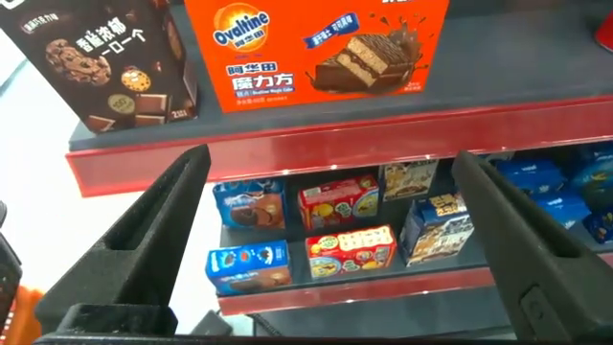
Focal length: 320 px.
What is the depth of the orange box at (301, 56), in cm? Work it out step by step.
True span ≈ 17.0 cm
Edge pixels: (203, 56), (433, 56)
Span in pixels = 433 - 203 = 230 px
Depth = focal length · true span / span in pixels = 320 · 17.0 / 230 = 23.7 cm
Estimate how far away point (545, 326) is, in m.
0.078
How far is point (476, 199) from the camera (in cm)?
11.1
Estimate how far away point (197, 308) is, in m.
1.042
